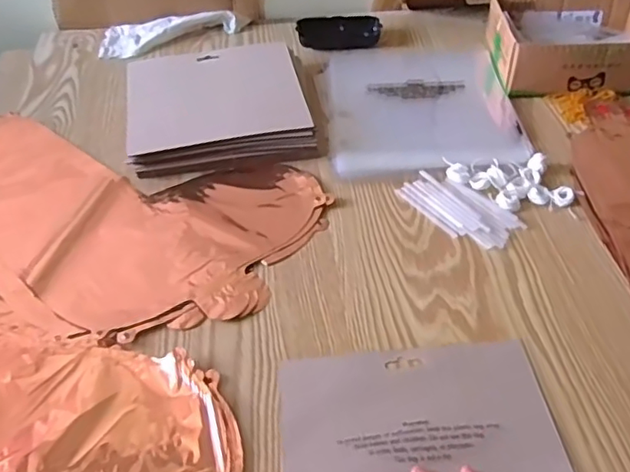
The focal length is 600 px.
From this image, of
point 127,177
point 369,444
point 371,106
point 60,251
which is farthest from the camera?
point 371,106

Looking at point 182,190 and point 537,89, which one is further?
point 537,89

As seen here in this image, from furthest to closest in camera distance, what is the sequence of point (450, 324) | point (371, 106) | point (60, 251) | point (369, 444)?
point (371, 106), point (60, 251), point (450, 324), point (369, 444)

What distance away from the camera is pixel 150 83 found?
0.671 metres

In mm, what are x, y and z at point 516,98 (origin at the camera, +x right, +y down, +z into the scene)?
(239, -164, 697)

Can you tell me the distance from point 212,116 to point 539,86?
38.2cm

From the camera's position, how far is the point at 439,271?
542mm

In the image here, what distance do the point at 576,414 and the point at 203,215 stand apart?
0.358 m

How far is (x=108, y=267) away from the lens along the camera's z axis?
55.0 centimetres

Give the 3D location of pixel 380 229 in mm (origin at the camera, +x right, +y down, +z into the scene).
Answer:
(63, -8, 574)

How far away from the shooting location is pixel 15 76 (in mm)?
756

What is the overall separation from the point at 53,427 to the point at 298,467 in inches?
7.21

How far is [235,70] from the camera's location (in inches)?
27.87

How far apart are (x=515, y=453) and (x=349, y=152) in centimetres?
33.7

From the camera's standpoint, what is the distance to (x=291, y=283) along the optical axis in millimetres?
535

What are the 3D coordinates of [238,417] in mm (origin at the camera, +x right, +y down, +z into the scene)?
(-57, 131, 457)

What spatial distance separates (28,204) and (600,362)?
54.7 centimetres

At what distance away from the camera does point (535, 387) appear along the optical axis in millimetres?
471

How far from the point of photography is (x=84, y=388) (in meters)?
0.473

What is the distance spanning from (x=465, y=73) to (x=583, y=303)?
36.3cm

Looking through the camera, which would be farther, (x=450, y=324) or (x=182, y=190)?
(x=182, y=190)

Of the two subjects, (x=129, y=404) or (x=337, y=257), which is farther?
(x=337, y=257)

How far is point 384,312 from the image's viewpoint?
1.689 ft
